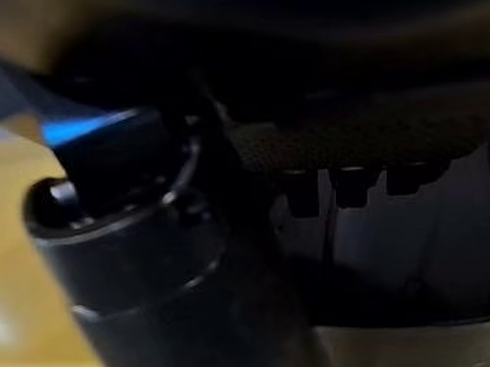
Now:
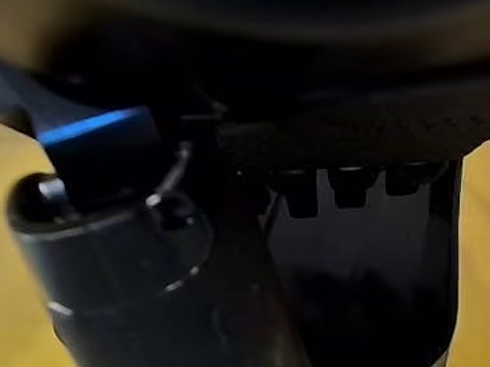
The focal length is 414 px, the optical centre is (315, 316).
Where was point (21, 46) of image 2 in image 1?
on the gripper
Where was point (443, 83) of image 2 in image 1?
on the gripper
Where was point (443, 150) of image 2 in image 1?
on the gripper
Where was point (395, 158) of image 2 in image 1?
on the gripper
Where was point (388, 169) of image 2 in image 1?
on the gripper
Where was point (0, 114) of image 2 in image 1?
on the gripper
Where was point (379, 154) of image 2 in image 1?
on the gripper
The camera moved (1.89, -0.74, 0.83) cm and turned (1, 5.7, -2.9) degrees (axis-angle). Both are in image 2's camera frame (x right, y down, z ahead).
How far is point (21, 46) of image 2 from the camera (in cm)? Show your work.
In image 1: it moves with the camera, so can't triangulate
Estimated depth ~ 4.8 cm
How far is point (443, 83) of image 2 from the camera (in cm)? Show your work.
In image 1: it moves with the camera, so can't triangulate
Estimated depth ~ 5.2 cm
